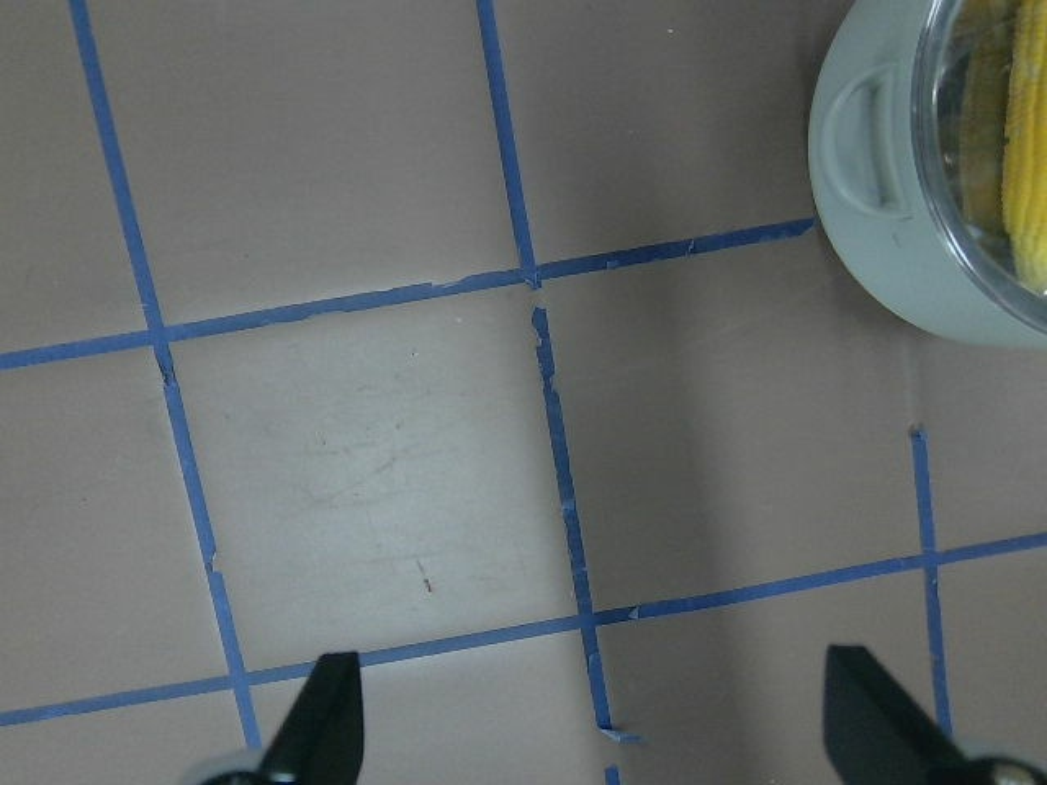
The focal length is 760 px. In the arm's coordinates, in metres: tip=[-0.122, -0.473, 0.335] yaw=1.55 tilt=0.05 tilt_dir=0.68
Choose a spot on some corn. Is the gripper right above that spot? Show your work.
Corn: pixel (1023, 200)
Where the gripper would land: (529, 408)
Error right in the image: about 0.266 m
Error up in the image: about 0.123 m
Image right, in the arm's axes = (cos(yaw), sin(yaw)) = (cos(1.55), sin(1.55)) = (0.021, 1.000)
Image up, in the arm's axes = (-sin(yaw), cos(yaw)) = (-1.000, 0.021)
Move = error right * image right + error up * image up = 0.266 * (0.021, 1.000) + 0.123 * (-1.000, 0.021) = (-0.117, 0.269) m
Goal = tip + move = (-0.122, -0.473) + (-0.117, 0.269) = (-0.239, -0.204) m
Distance to move = sqrt((-0.117)^2 + 0.269^2) = 0.293 m
Lined up (within 0.02 m)? 0.293 >= 0.02, so no
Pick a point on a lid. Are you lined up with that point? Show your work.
Lid: pixel (975, 74)
Where the gripper would land: (529, 408)
Error right in the image: about 0.244 m
Error up in the image: about 0.191 m
Image right, in the arm's axes = (cos(yaw), sin(yaw)) = (cos(1.55), sin(1.55)) = (0.021, 1.000)
Image up, in the arm's axes = (-sin(yaw), cos(yaw)) = (-1.000, 0.021)
Move = error right * image right + error up * image up = 0.244 * (0.021, 1.000) + 0.191 * (-1.000, 0.021) = (-0.186, 0.248) m
Goal = tip + move = (-0.122, -0.473) + (-0.186, 0.248) = (-0.308, -0.225) m
Distance to move = sqrt((-0.186)^2 + 0.248^2) = 0.310 m
Lined up (within 0.02 m)? 0.310 >= 0.02, so no
